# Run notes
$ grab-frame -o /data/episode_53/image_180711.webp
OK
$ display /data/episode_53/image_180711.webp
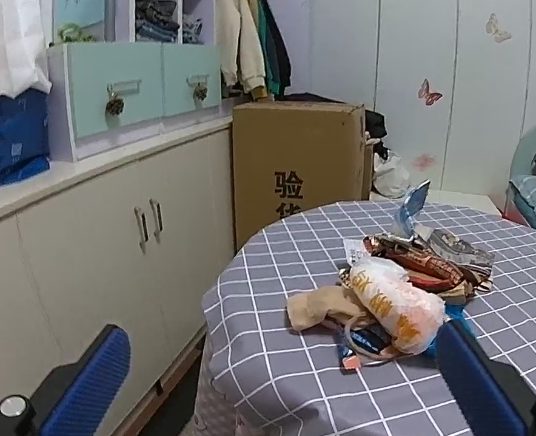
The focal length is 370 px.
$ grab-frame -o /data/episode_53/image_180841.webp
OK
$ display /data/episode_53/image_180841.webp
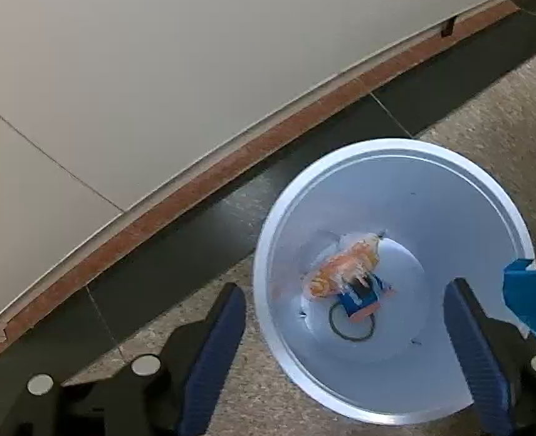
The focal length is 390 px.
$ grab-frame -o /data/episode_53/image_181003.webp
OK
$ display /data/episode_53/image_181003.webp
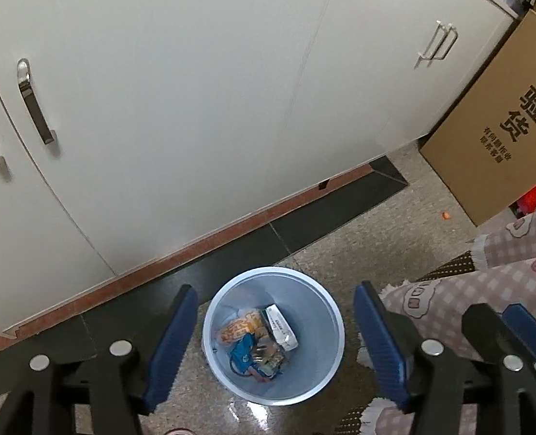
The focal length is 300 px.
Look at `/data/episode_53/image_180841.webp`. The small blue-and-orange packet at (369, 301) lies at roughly 499 mm from the camera.
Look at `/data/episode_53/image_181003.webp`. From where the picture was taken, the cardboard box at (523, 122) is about 714 mm away.
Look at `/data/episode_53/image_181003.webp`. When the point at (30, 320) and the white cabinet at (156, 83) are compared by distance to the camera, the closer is the white cabinet at (156, 83).
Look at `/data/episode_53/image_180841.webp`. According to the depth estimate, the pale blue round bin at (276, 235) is 326 mm from the camera.
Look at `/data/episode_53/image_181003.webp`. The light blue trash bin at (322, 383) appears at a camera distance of 439 mm.
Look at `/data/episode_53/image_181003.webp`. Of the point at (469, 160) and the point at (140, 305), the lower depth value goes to the point at (140, 305).
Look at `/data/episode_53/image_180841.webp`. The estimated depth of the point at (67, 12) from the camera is 234 mm.
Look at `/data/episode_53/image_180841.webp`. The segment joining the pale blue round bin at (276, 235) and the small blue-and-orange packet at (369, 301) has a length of 236 mm.
